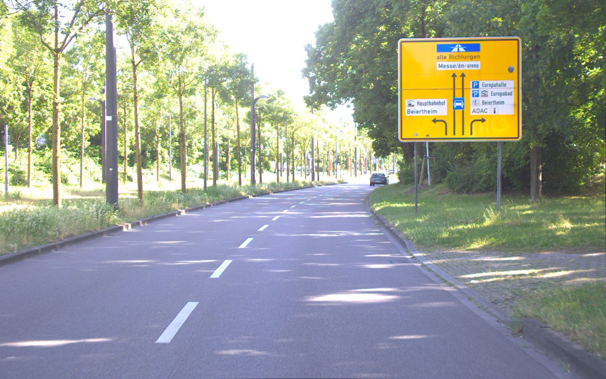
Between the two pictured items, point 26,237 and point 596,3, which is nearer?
point 26,237

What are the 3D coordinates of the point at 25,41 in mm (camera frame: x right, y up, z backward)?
(-14250, 7376, -55898)

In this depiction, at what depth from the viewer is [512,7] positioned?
3618 centimetres

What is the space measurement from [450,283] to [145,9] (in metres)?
13.3

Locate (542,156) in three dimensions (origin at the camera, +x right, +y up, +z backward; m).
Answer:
(8.08, 0.96, -36.25)

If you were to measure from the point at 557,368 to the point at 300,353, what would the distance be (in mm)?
2117

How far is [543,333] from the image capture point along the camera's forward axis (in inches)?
377

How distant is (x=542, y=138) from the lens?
34.1 m

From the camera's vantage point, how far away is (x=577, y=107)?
131 feet

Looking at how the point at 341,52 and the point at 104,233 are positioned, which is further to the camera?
the point at 341,52

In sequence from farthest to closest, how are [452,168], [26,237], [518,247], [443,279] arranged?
1. [452,168]
2. [518,247]
3. [26,237]
4. [443,279]

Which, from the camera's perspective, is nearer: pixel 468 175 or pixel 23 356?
pixel 23 356

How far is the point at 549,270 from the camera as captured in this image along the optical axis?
1617cm

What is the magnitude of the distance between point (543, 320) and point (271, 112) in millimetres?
66687

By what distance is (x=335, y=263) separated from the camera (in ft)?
59.9

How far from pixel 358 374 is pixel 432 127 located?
77.4 ft

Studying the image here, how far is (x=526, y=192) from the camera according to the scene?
40.1m

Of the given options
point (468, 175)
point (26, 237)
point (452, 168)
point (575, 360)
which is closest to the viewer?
point (575, 360)

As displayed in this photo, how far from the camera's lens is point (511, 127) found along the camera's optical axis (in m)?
31.1

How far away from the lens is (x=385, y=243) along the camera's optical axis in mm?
23068

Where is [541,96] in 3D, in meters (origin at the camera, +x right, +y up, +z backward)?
(8.03, 2.97, -36.16)

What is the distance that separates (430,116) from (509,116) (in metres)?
2.25

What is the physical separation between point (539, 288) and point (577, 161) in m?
26.8
